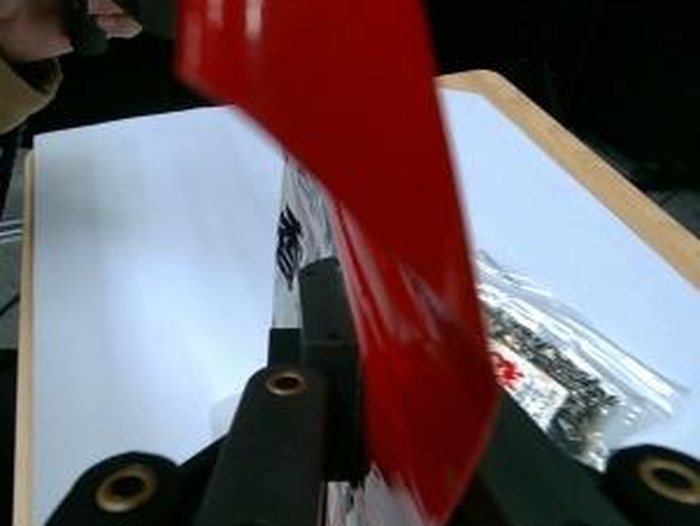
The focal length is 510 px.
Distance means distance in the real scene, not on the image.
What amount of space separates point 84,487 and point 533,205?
486 mm

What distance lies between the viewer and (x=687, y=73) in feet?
4.603

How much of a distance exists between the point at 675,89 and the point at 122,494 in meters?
1.724

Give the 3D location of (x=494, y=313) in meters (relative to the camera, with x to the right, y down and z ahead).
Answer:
(0.105, 0.037, 0.383)

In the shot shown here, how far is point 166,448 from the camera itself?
0.999ft

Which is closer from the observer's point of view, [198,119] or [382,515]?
[382,515]

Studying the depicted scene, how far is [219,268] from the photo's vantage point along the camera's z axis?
404 millimetres

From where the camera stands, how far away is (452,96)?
0.615 metres

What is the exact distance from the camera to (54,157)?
48.0 cm

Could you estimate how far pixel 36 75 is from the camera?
0.324 m

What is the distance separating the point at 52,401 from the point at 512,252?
1.222ft

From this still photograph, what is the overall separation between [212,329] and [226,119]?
10.78 inches

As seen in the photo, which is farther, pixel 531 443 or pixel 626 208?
pixel 626 208

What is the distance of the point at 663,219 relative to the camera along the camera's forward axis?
20.50 inches

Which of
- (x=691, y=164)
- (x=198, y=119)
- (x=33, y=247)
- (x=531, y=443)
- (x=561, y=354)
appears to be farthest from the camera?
(x=691, y=164)

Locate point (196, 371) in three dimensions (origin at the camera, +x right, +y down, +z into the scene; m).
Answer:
(-0.106, 0.075, 0.341)

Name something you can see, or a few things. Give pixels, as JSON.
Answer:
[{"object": "packet", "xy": [366, 194]}]

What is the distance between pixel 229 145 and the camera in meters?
0.514
